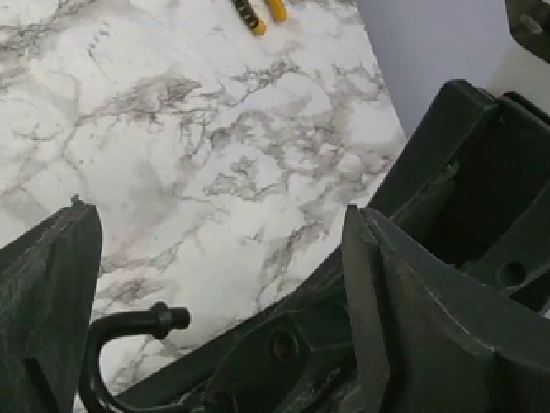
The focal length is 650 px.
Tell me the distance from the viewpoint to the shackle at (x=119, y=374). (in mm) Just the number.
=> 472
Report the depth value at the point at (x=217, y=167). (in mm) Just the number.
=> 576
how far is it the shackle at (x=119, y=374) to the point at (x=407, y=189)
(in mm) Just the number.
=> 298
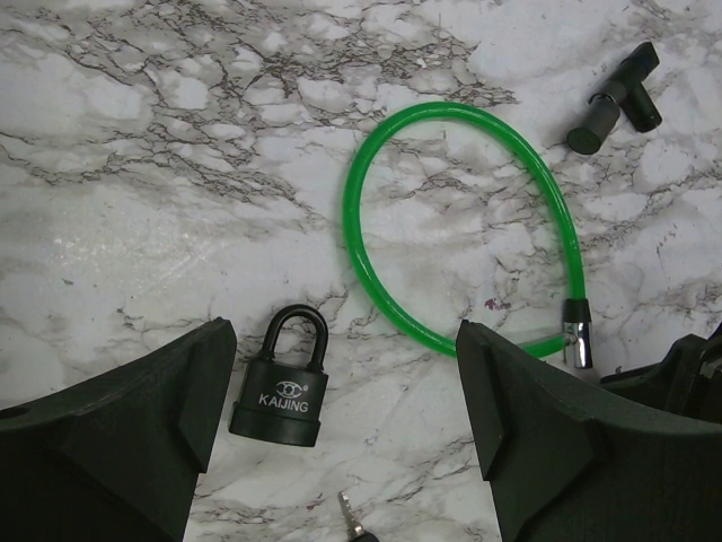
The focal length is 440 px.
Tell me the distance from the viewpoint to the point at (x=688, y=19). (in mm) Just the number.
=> 435
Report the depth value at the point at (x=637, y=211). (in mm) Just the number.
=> 412
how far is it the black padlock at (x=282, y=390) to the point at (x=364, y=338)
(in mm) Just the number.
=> 74
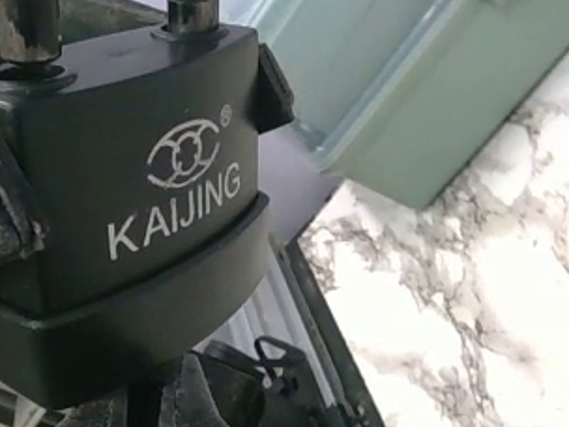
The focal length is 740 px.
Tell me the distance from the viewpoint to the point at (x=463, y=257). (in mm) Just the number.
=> 577
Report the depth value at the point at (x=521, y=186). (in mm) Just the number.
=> 566
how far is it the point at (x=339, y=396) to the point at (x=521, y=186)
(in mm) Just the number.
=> 218
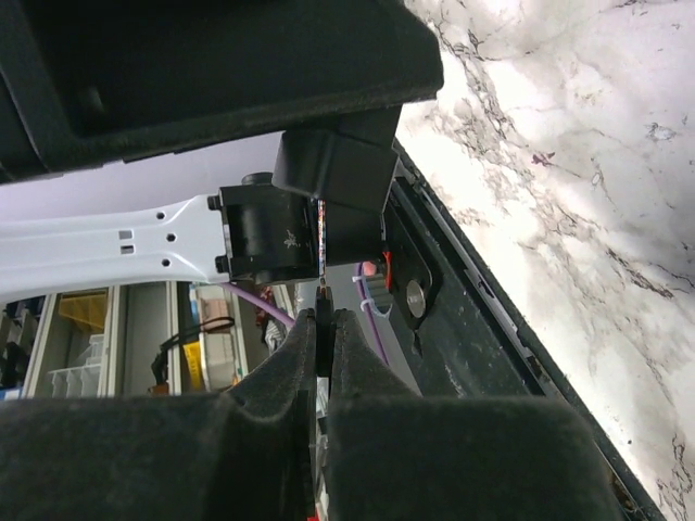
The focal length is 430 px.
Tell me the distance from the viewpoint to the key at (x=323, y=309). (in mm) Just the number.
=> 132
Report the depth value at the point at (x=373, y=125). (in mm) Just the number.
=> 102
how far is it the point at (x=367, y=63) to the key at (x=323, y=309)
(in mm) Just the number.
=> 72
